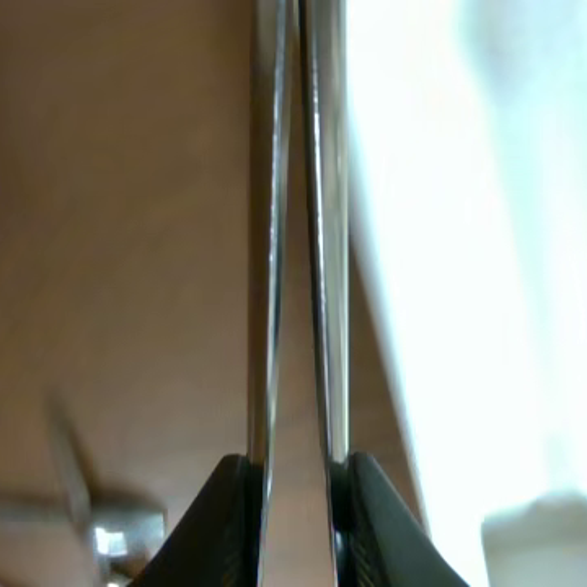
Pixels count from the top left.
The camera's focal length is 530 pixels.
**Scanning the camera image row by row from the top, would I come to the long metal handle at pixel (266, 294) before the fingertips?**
Yes.

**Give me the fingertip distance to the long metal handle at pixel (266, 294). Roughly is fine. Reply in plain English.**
Distance from the claw tips to the long metal handle at pixel (266, 294) is estimated at 0.16 meters.

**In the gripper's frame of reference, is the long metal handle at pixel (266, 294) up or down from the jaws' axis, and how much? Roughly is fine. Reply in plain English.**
The up/down move of the end effector in its own frame that lines it up with the long metal handle at pixel (266, 294) is 0.04 meters down.

